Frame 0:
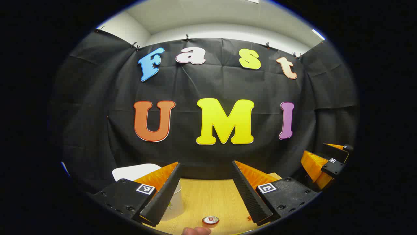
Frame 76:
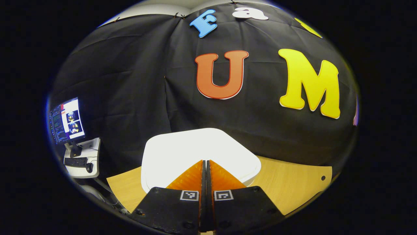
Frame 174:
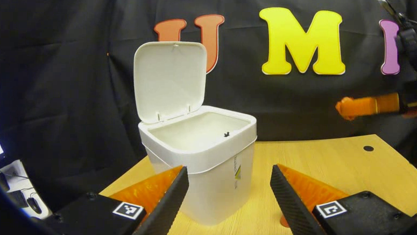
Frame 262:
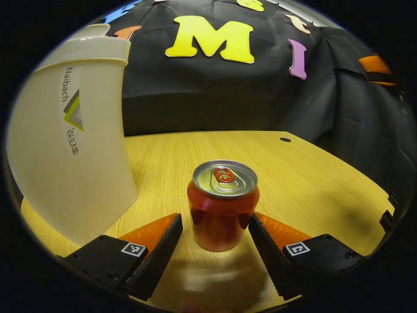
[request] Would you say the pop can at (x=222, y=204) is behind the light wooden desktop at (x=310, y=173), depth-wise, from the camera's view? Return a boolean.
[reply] false
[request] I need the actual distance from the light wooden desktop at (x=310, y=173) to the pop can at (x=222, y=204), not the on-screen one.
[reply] 0.318 m
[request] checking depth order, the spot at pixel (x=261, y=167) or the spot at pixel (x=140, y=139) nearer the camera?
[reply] the spot at pixel (x=261, y=167)
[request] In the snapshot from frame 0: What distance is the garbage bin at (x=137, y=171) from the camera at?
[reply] 0.278 m
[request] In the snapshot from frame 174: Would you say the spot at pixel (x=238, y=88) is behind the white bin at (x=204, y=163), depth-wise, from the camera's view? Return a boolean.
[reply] true
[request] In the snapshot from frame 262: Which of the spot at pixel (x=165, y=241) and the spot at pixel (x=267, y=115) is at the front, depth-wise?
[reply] the spot at pixel (x=165, y=241)
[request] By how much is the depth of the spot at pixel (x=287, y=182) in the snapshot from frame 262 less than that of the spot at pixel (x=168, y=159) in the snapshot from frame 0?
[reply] 0.321 m
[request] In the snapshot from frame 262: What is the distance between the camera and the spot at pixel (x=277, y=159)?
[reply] 0.357 m
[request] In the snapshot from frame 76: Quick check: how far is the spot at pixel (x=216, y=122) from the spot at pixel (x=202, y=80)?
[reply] 0.267 m
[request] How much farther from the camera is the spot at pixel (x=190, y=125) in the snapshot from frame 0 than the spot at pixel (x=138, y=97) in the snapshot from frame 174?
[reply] 0.260 m
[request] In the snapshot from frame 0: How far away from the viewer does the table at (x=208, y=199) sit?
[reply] 0.407 m
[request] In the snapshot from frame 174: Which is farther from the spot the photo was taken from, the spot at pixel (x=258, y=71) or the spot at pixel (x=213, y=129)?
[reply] the spot at pixel (x=258, y=71)
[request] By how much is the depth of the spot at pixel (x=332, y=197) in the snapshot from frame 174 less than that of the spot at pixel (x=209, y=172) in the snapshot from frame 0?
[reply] 0.510 m
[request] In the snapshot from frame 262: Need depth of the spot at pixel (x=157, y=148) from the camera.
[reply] 0.403 m
